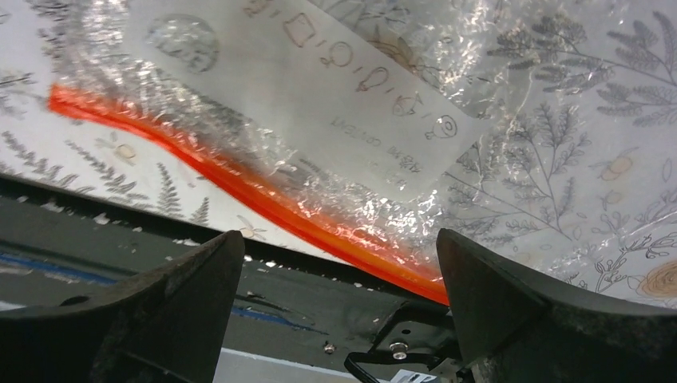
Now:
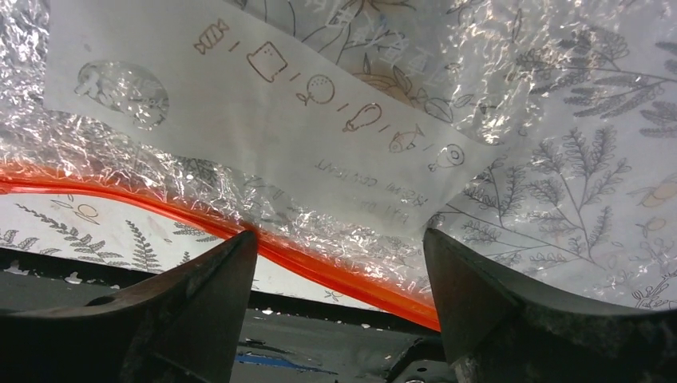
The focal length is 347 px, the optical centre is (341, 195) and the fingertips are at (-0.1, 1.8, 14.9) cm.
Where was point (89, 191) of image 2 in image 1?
[137, 130]
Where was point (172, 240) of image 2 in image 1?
[195, 185]
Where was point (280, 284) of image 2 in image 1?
[285, 237]
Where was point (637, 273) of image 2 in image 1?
[599, 246]
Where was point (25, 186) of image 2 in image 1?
[93, 116]
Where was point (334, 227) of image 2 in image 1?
[340, 184]
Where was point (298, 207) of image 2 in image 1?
[309, 163]
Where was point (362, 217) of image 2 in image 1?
[365, 176]
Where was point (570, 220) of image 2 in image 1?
[541, 189]
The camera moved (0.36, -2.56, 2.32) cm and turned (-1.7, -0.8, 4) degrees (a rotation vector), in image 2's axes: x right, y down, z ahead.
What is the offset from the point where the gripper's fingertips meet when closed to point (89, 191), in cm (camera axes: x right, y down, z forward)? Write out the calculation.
Same point in image 1: (137, 130)
Lens distortion: small
Corrected for the turn = (137, 130) rotated by (1.7, 0.8, -4) degrees = (138, 134)
Disparity in y = 134 − 191 = -57 px
Pixels from centre = 134 − 195 = -61 px
Depth = (focal length × move down − pixels from centre × move ahead) ÷ disparity = (347 × (-2.56) − (-61) × 2.32) ÷ (-57) = (-888.32 − (-141.52)) ÷ (-57) = -746.8 ÷ (-57) = 13.1 cm
Right of the camera ≈ -9.7 cm
Down from the camera ≈ -0.1 cm
Offset = (right, down, depth) − fingertips = (-9.7, -0.1, 13.1) − (-0.1, 1.8, 14.9) = (-9.6, -1.9, -1.8) cm
Would the fingertips close on that exact spot? no
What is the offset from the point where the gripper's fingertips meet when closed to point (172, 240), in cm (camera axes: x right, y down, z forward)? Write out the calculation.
Same point in image 1: (195, 185)
Lens distortion: small
Corrected for the turn = (195, 185) rotated by (1.7, 0.8, -4) degrees = (200, 185)
Disparity in y = 185 − 240 = -55 px
Pixels from centre = 185 − 195 = -10 px
Depth = (focal length × move down − pixels from centre × move ahead) ÷ disparity = (347 × (-2.56) − (-10) × 2.32) ÷ (-55) = (-888.32 − (-23.2)) ÷ (-55) = -865.12 ÷ (-55) = 15.7 cm
Right of the camera = (x − centre x) × depth ÷ focal length = (172 − 341) × 15.7 ÷ 347 = -7.6 cm
Down from the camera = (y − centre y) × depth ÷ focal length = (240 − 195) × 15.7 ÷ 347 = 2.0 cm
Offset = (right, down, depth) − fingertips = (-7.6, 2.0, 15.7) − (-0.1, 1.8, 14.9) = (-7.5, 0.2, 0.8) cm
Would the fingertips close on that exact spot? no
